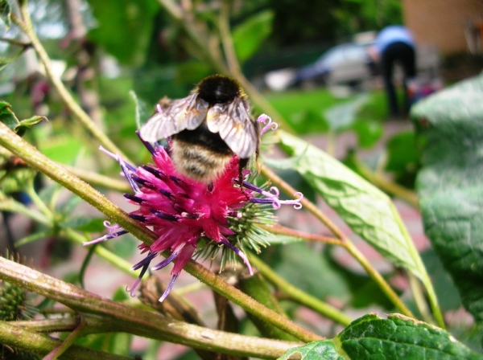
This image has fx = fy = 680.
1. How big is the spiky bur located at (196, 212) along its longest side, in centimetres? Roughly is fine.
3
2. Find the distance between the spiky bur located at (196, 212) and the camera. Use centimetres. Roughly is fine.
9
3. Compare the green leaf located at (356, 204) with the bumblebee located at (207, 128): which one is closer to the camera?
bumblebee
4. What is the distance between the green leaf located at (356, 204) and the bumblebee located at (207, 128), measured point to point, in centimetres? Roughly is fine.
3
